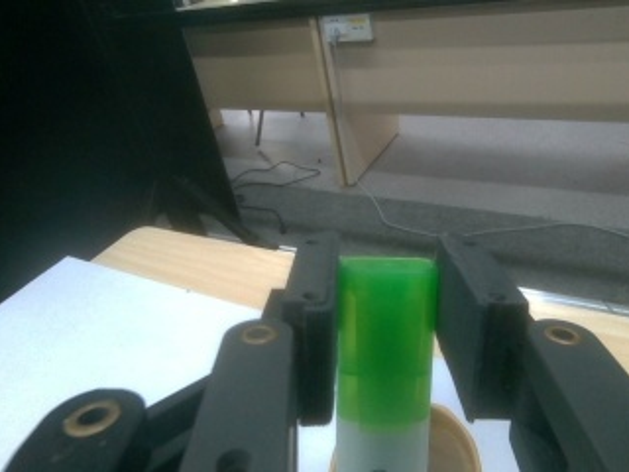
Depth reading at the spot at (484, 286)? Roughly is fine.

8 cm

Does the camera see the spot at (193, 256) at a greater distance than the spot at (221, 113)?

Nope

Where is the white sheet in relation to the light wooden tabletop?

The white sheet is on the light wooden tabletop.

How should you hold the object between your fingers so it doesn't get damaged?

Gently, with a steady grip

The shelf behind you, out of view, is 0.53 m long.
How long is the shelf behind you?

0.53 m

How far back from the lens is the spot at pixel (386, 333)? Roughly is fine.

9 cm

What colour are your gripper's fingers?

Dark grey

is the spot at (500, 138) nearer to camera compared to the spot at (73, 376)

Nope

